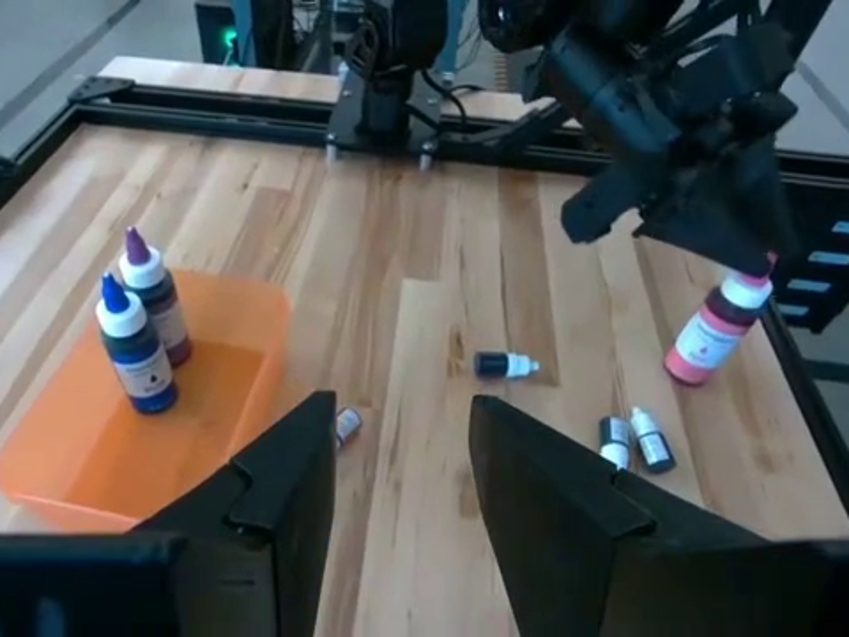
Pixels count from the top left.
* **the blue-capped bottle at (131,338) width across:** 3.1 centimeters
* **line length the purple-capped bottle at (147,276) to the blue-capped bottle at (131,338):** 4.7 centimeters
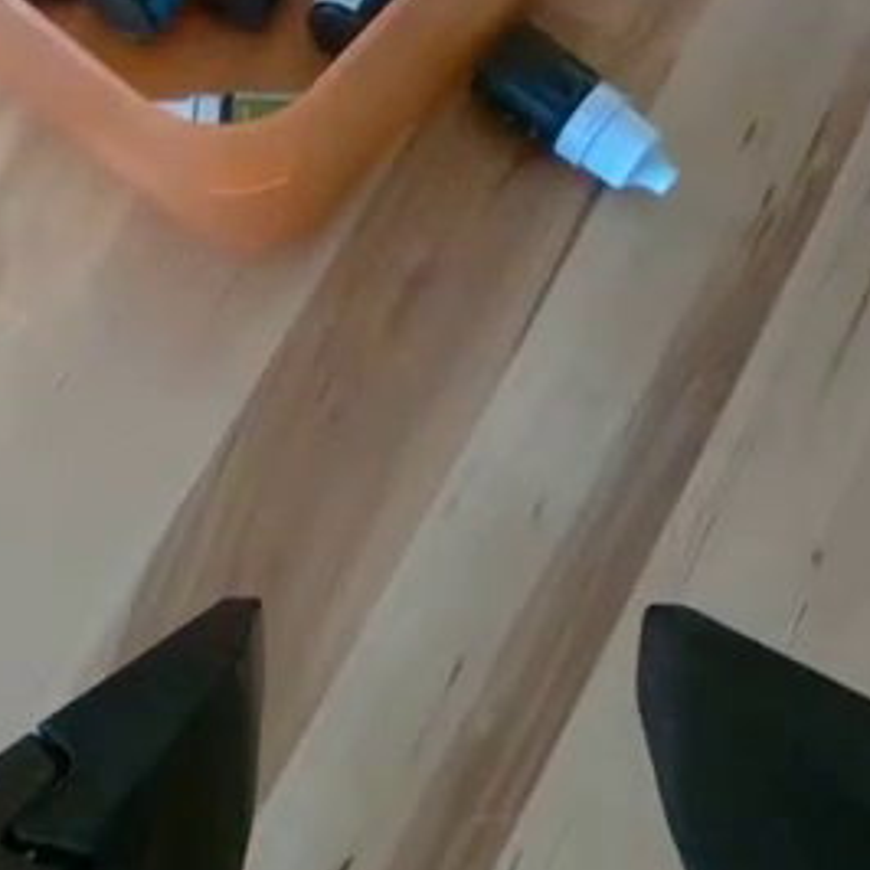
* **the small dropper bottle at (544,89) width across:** 1.7 centimeters
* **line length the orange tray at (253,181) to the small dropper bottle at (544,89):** 7.1 centimeters
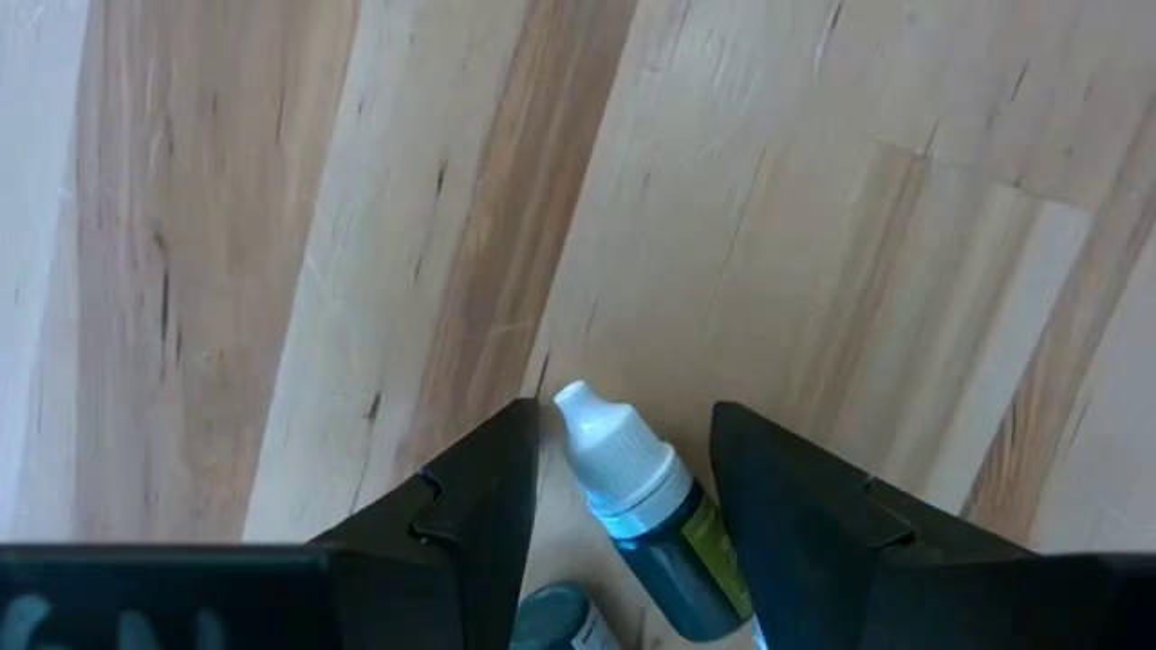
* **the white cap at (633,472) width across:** 1.5 centimeters
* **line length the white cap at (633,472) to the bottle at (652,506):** 0.6 centimeters
